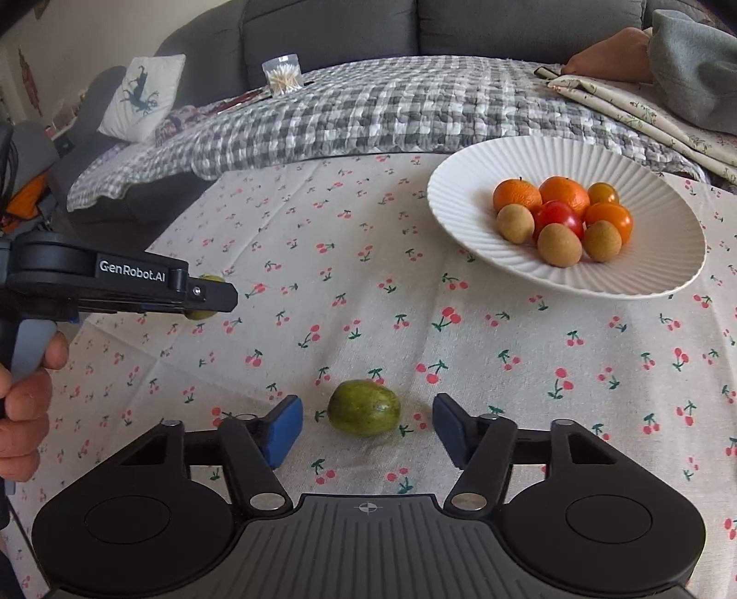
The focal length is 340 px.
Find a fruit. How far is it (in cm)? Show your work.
Pixel: (364, 408)
Edges: (329, 402), (399, 414)
Span in pixels = √((399 − 329)² + (414 − 402)²) = 71 px
Physical span ≈ 3.4 cm
Distance from the camera = focal length × physical span ÷ span in pixels = 340 × 3.4 ÷ 71 = 16.3 cm
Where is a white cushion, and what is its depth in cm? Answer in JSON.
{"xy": [144, 96], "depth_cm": 87.4}
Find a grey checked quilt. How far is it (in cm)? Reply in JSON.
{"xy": [441, 104], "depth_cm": 34.3}
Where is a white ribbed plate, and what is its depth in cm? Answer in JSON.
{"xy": [658, 242], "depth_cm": 17.6}
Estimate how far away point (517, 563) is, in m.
0.040
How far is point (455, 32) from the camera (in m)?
0.586
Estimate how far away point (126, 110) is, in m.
0.890
